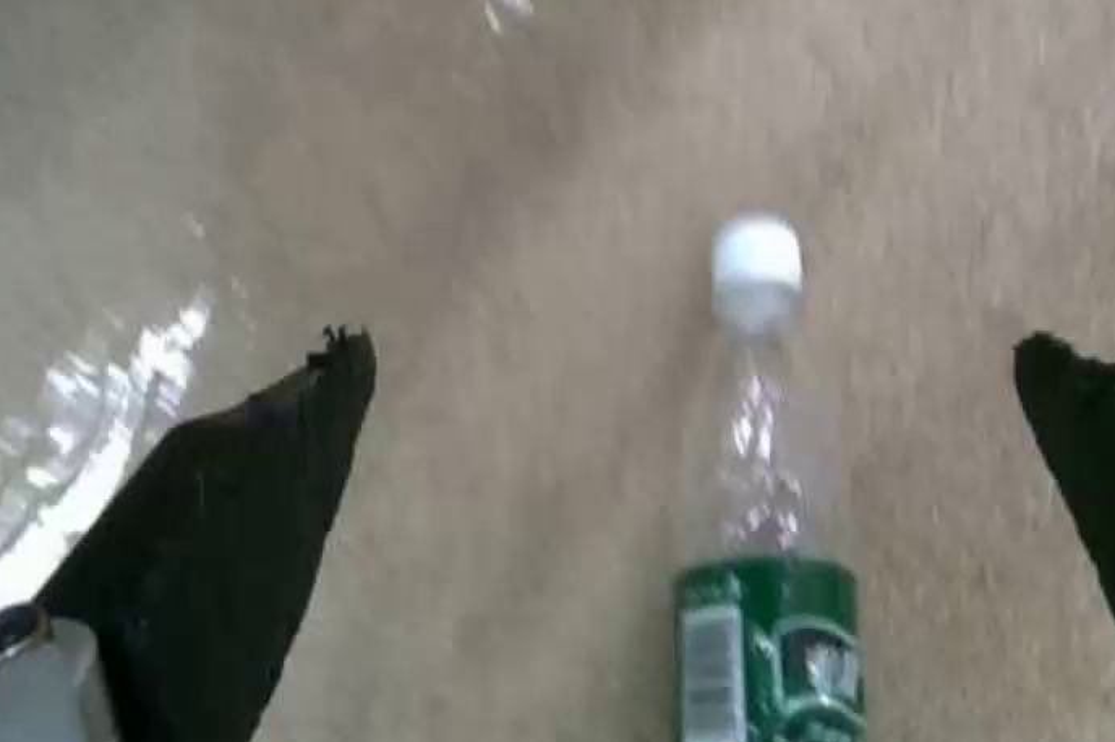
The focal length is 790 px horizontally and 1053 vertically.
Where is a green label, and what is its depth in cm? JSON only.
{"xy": [772, 692], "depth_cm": 21.4}
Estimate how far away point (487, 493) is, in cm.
28.2
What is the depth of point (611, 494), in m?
0.28
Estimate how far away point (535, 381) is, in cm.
29.0
